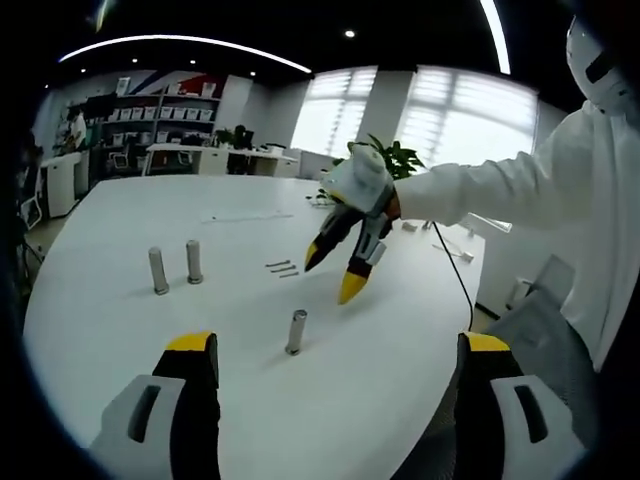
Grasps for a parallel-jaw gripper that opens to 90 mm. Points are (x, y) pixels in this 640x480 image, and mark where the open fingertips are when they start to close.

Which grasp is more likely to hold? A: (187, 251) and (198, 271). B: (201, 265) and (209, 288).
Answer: A

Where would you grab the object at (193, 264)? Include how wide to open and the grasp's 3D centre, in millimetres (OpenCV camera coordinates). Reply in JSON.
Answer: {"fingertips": [[178, 265], [209, 258]], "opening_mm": 52, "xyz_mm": [-202, 28, 257]}

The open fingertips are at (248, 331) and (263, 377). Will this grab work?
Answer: No

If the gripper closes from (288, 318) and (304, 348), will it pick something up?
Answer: Yes

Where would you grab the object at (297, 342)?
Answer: [[280, 328], [311, 336]]

